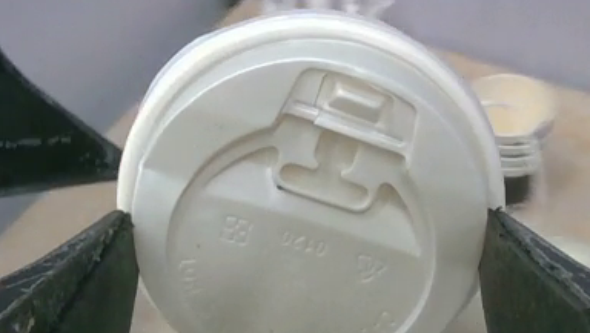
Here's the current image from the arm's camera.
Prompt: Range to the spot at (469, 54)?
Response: About 94.0 centimeters.

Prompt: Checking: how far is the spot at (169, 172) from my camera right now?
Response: Somewhere near 14.2 centimeters.

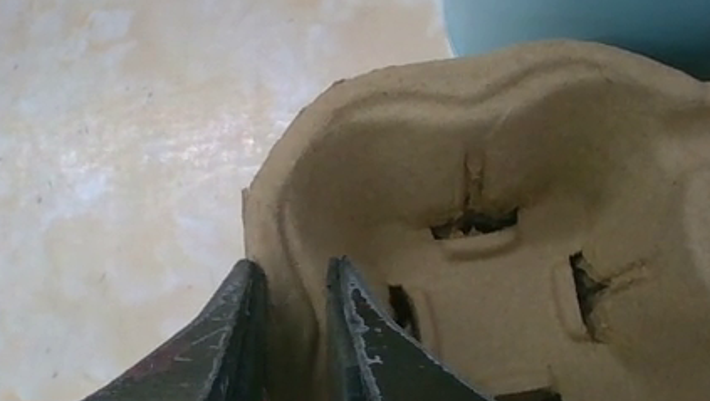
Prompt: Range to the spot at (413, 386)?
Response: About 8.7 centimeters.

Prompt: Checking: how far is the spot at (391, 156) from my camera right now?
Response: Somewhere near 17.0 centimeters.

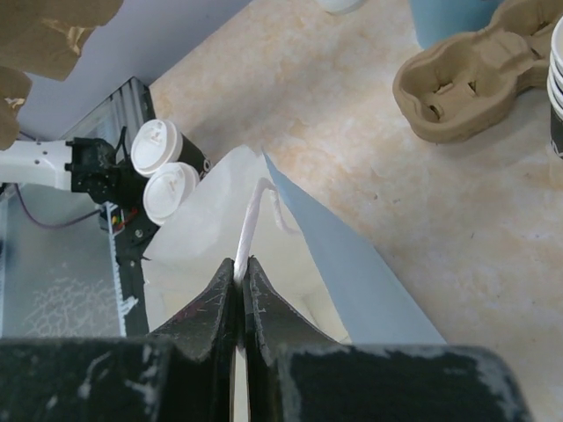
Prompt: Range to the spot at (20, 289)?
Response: About 77.3 centimeters.

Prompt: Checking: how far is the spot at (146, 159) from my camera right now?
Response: Somewhere near 53.9 centimeters.

